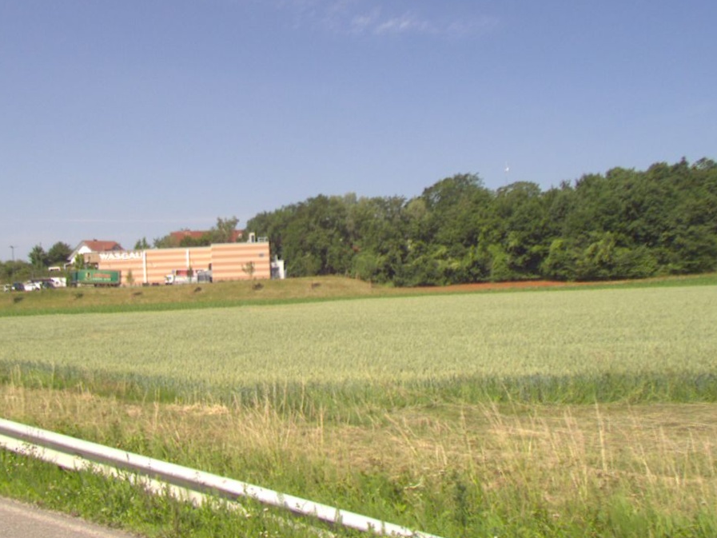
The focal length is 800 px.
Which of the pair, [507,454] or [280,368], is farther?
[280,368]

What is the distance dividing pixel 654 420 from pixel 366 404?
17.0 feet

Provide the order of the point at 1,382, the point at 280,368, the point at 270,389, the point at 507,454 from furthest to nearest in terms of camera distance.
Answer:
the point at 1,382 > the point at 280,368 > the point at 270,389 > the point at 507,454

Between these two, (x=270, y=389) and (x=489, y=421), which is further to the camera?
(x=270, y=389)

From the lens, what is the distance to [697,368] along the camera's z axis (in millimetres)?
18635

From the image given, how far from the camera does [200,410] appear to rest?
53.8 ft

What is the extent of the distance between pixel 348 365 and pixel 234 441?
21.6 ft

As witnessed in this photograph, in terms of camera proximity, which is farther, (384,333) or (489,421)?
(384,333)

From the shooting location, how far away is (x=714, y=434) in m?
13.7

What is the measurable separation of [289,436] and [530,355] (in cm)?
889

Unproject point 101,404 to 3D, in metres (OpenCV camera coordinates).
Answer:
(-5.91, 3.05, 17.60)

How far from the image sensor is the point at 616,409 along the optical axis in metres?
16.6

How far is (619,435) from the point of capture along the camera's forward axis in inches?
544

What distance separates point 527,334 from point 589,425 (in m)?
13.9

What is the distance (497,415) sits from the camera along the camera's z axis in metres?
15.6

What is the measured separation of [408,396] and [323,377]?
6.31ft

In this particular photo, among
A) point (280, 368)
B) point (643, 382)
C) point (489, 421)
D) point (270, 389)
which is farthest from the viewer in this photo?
point (280, 368)

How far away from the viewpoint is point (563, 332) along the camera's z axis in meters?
29.1

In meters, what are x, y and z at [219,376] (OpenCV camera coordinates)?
(-3.16, 2.39, 17.77)

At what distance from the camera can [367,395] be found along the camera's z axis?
636 inches

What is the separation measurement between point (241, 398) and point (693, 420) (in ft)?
26.9

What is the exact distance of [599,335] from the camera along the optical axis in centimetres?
2680

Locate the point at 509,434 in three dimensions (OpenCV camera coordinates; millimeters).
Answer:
(2453, 2681, 13716)
